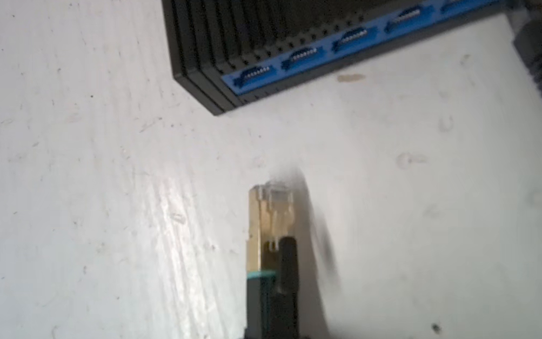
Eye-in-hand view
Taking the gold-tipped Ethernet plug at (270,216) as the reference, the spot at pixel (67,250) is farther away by 27 mm.
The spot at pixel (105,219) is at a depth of 124 mm.
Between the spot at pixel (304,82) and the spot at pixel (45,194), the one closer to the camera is the spot at pixel (304,82).
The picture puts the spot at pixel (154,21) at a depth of 133 mm.
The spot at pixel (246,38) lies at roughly 90 mm from the camera.
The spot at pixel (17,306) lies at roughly 128 mm from the camera.
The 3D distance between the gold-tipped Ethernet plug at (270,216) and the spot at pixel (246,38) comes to 44 mm.
